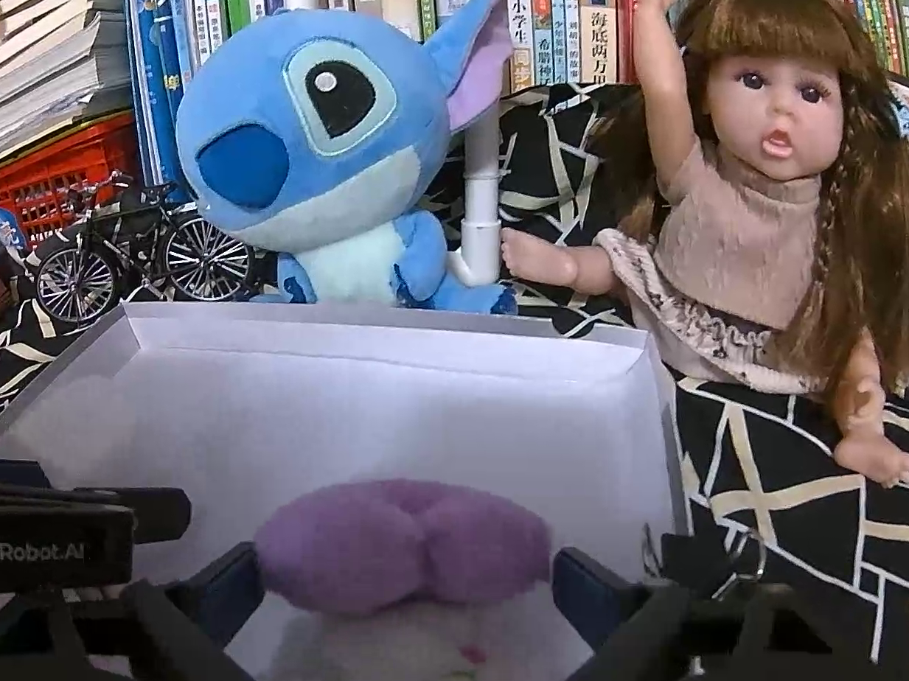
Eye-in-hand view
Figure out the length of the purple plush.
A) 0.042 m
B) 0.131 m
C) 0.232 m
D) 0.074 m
D) 0.074 m
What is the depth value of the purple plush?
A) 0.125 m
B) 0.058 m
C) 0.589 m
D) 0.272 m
A) 0.125 m
